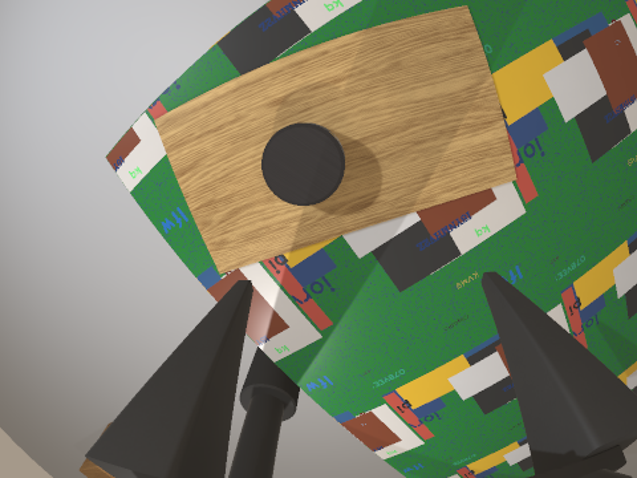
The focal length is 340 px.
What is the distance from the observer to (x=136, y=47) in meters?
0.88

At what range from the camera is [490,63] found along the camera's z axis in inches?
12.03

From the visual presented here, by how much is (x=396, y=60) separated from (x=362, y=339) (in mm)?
346

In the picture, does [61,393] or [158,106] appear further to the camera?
[61,393]

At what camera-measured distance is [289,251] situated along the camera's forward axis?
0.40m

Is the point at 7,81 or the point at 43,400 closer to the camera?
the point at 7,81

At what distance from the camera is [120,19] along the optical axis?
2.776ft

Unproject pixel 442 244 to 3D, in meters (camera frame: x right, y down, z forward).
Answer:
(0.147, 0.007, 0.384)

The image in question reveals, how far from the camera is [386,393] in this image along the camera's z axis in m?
0.47

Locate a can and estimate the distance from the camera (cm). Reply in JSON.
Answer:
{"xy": [303, 163], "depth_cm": 32.9}

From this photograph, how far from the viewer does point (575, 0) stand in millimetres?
256

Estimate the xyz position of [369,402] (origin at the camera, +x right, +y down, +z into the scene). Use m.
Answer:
(0.078, 0.256, 0.482)

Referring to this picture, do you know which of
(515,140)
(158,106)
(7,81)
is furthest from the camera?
(7,81)

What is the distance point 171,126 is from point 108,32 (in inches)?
37.44

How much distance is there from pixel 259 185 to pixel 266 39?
6.50 inches

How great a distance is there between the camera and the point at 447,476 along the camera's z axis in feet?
1.82

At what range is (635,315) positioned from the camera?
39.4 cm

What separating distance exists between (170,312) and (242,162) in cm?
104.7
